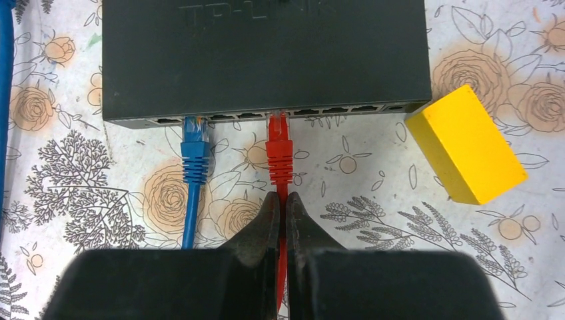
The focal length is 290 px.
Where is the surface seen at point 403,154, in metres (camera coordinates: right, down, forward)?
(0.063, -0.005, 0.154)

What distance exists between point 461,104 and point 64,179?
21.6 centimetres

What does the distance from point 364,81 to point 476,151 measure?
0.192 ft

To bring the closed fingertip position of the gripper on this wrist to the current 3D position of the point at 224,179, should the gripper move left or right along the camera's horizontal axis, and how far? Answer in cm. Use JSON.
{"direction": "left", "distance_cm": 3.3}

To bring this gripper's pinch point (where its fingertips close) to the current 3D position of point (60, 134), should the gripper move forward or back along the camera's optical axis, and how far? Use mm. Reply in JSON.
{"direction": "forward", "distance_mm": 20}

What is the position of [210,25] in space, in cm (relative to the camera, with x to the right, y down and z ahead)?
(-3.6, -6.6, 13.6)

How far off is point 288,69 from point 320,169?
55 millimetres

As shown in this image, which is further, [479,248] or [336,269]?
[479,248]

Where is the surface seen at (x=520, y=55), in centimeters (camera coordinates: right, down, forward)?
(12.5, -5.7, 15.2)

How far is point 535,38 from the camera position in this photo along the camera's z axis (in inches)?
5.97

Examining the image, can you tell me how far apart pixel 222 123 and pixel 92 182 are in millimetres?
84

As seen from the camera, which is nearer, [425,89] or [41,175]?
[425,89]

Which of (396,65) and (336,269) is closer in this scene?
(336,269)

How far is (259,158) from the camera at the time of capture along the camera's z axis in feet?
0.52

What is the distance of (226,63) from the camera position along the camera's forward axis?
13.5cm

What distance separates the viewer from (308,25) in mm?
133

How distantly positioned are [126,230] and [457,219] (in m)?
0.18

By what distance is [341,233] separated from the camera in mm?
154

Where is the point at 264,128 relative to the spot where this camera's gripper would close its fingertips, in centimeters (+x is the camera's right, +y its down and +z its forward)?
(-1.1, -3.8, 1.1)

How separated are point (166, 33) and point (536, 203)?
0.20m

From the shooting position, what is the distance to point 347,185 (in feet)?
0.51

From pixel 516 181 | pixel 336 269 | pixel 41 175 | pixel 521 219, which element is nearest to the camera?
pixel 336 269

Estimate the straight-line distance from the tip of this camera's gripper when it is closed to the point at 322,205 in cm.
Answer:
2.2

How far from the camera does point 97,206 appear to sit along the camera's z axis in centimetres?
16.5

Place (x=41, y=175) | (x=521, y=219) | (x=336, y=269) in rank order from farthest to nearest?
1. (x=41, y=175)
2. (x=521, y=219)
3. (x=336, y=269)

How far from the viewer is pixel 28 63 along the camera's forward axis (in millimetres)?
173

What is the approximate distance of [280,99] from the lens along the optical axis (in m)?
0.13
